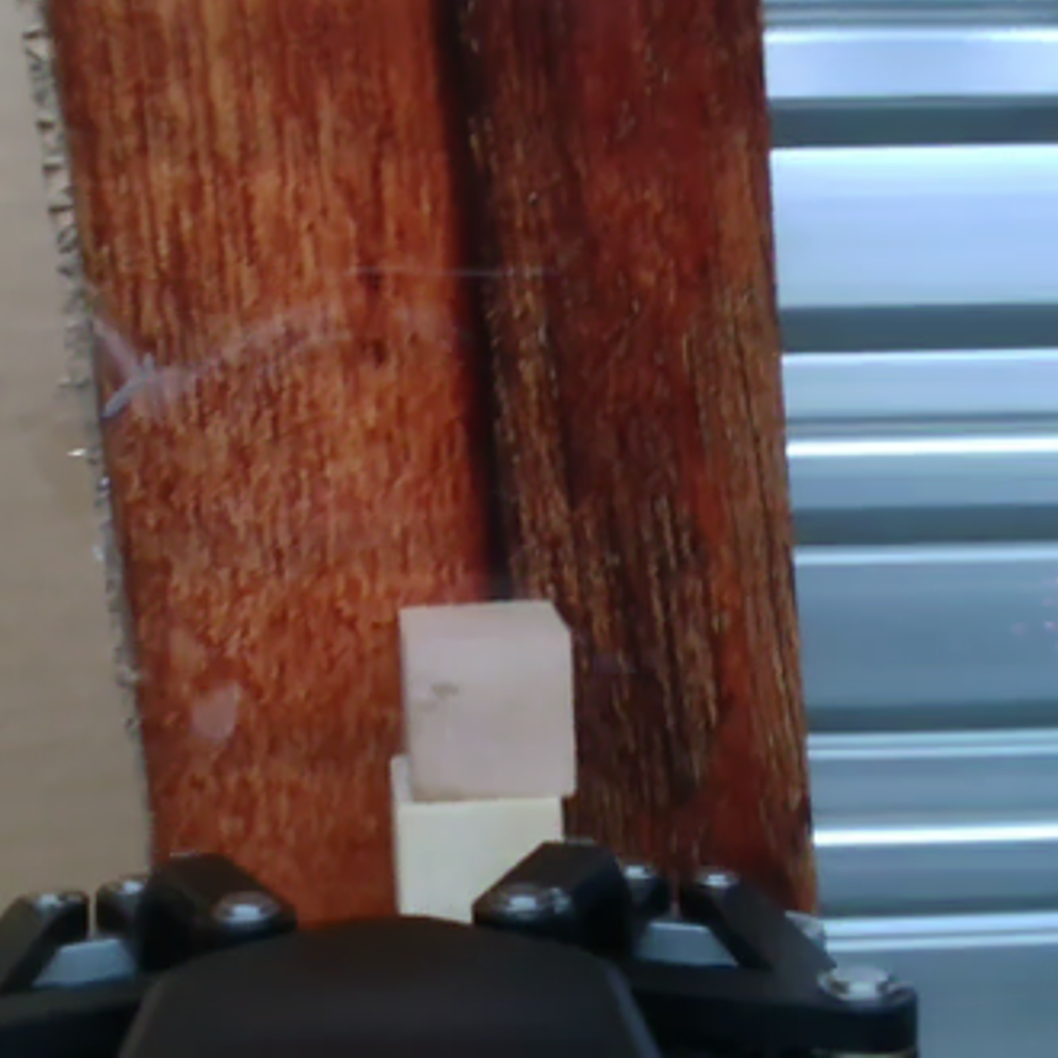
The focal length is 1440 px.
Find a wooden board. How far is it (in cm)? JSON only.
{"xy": [242, 14], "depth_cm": 27.3}
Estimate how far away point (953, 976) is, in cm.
30.0
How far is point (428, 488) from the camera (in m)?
0.284
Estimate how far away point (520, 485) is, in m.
0.285
